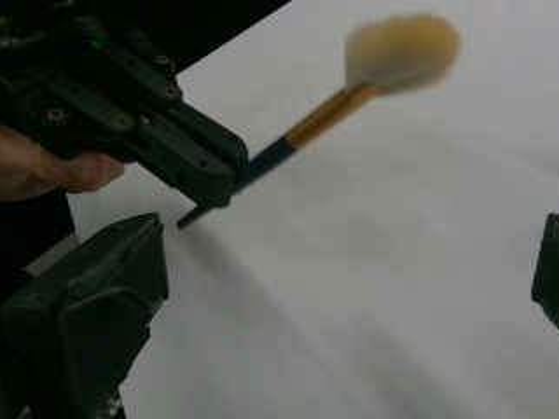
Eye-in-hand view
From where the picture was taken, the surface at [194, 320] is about 24.9 cm away.
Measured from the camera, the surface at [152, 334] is 25.5 cm away.
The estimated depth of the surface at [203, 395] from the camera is 21.6 cm.
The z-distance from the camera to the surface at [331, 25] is 41.7 cm.
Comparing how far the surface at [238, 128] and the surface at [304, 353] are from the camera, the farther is the surface at [238, 128].
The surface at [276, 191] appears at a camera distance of 29.1 cm.
